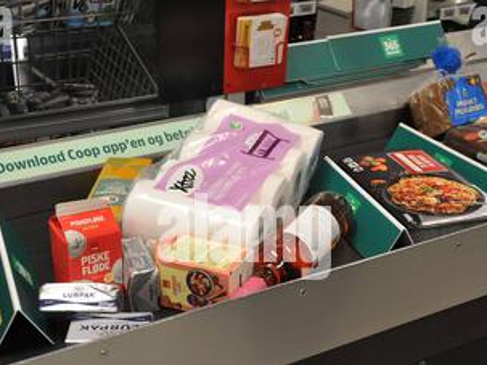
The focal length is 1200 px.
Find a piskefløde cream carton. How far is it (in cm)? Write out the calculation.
Pixel: (85, 243)
Opposite edges: (74, 201), (97, 282)
Apparent span = sqrt((97 - 74)**2 + (282 - 201)**2) = 84 px
Actual span ~ 15.0 cm
Depth = focal length * actual span / apparent span = 1200 * 15.0 / 84 = 214.3 cm
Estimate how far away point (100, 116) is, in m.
2.805
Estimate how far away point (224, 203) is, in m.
2.227
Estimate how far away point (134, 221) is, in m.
2.239
